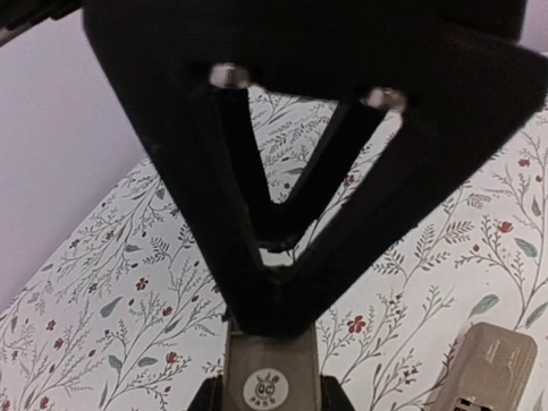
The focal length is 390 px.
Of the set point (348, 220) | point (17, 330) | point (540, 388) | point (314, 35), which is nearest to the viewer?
point (314, 35)

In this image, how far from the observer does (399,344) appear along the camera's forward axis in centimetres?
24.6

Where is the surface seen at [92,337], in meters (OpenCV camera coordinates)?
(-0.190, 0.141, 0.361)

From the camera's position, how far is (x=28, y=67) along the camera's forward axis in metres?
0.467

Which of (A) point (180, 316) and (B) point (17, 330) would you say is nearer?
(A) point (180, 316)

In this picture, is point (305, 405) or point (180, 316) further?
point (180, 316)

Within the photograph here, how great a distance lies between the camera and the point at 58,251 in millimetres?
520

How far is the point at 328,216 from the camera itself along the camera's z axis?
36.5 cm

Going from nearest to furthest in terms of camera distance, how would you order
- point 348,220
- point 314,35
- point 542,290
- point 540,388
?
point 314,35 → point 348,220 → point 540,388 → point 542,290

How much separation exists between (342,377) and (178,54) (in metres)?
0.248

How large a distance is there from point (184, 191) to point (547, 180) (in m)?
0.338

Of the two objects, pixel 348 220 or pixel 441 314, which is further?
pixel 441 314

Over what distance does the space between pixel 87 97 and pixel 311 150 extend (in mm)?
369

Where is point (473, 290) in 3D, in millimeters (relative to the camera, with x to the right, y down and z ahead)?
(144, 62, 250)

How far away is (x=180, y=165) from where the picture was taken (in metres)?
0.060

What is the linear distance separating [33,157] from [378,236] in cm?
57.5

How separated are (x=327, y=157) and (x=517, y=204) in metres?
0.258

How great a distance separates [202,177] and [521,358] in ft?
0.724

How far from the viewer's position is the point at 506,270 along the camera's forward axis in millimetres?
248

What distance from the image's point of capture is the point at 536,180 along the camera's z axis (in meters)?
0.289

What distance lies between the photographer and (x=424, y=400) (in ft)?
0.692

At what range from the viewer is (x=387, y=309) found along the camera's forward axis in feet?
0.883

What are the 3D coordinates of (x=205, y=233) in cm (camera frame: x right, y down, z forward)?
(-1.3, 0.5, 7.1)
